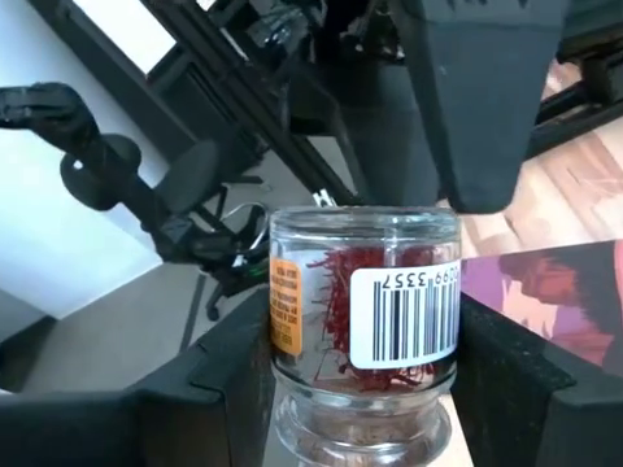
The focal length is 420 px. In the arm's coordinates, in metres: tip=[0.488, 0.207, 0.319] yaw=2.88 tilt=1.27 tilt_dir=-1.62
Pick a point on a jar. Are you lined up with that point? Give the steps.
Jar: pixel (365, 260)
Going straight down, the gripper lands at: (359, 306)
Offset right in the picture ≈ 0.017 m
Offset up in the picture ≈ -0.016 m, ignoring height (the point only appears above the landing spot because of the viewpoint)
Picture right, in the arm's axes = (cos(yaw), sin(yaw)) = (cos(2.88), sin(2.88)) = (-0.966, 0.259)
Picture up, in the arm's axes = (-sin(yaw), cos(yaw)) = (-0.259, -0.966)
Move = offset right × picture right + offset up × picture up = 0.017 × (-0.966, 0.259) + (-0.016) × (-0.259, -0.966) = (-0.012, 0.020) m
New position = tip + move = (0.488, 0.207) + (-0.012, 0.020) = (0.476, 0.227) m
Distance to move = √((-0.012)² + 0.020²) = 0.023 m
Lined up (within 0.02 m)? 0.023 ≥ 0.02, so no
